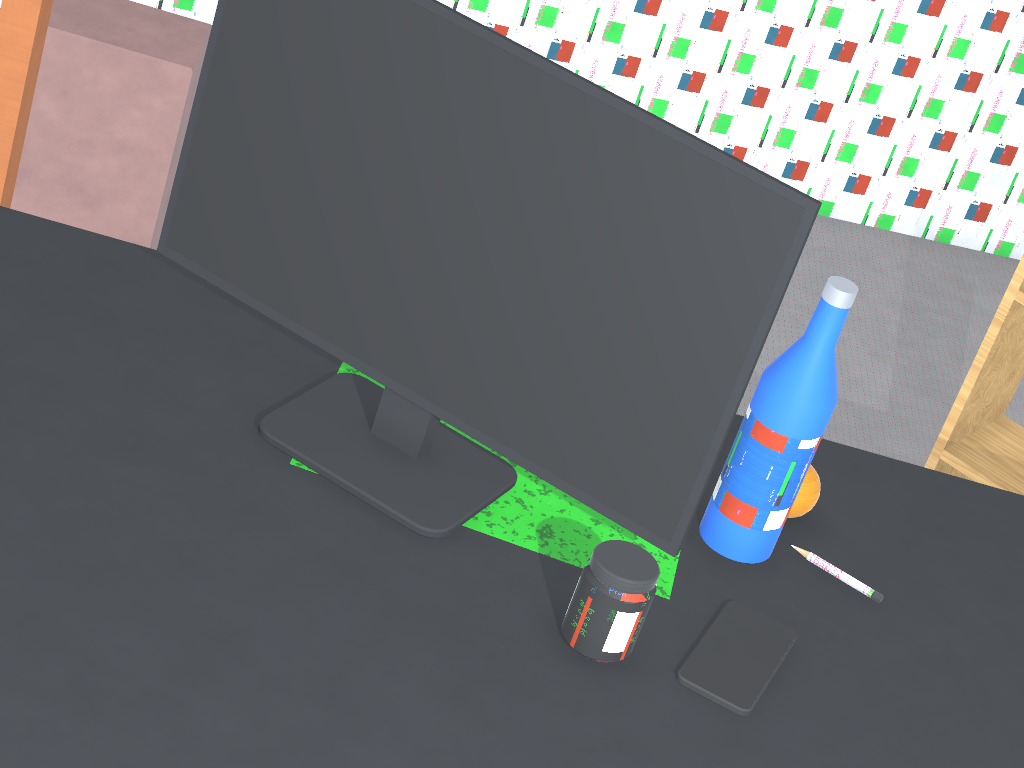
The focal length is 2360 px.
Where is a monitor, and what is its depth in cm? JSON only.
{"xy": [479, 261], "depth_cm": 215.1}
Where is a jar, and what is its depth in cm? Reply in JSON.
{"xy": [611, 601], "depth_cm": 206.7}
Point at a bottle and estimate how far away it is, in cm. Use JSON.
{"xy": [779, 436], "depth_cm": 223.6}
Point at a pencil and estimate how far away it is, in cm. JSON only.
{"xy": [841, 575], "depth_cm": 233.1}
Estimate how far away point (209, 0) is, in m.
4.954
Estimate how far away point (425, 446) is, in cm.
227.9
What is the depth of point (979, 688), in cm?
224.8
